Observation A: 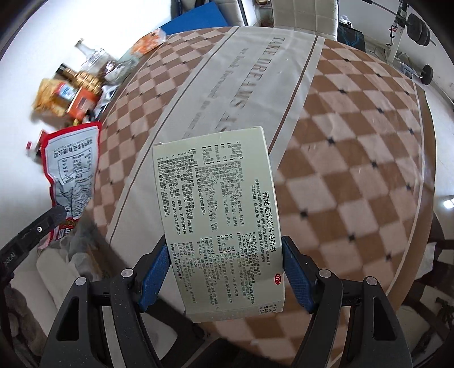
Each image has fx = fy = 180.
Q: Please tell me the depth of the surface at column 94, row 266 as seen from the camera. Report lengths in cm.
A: roughly 55.1 centimetres
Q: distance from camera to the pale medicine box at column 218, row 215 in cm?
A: roughly 10.1 centimetres
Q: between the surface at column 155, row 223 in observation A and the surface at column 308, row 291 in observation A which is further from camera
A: the surface at column 155, row 223 in observation A
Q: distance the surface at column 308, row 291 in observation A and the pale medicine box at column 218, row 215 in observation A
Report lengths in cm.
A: roughly 6.4 centimetres
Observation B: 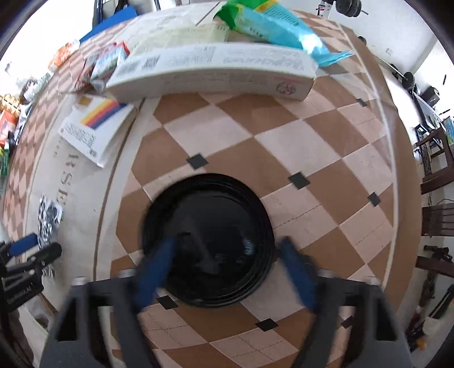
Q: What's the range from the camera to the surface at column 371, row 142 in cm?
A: roughly 23.9 centimetres
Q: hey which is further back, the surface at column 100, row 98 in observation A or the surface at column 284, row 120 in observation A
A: the surface at column 100, row 98 in observation A
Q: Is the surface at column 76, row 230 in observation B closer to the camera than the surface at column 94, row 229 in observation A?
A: yes
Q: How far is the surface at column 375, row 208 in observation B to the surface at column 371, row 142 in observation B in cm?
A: roughly 13.2 centimetres
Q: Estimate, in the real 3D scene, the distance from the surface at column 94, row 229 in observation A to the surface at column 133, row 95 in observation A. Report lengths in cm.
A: roughly 37.6 centimetres
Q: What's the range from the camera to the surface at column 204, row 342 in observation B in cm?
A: roughly 18.6 centimetres
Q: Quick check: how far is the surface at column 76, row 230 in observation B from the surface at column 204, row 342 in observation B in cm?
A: roughly 31.3 centimetres
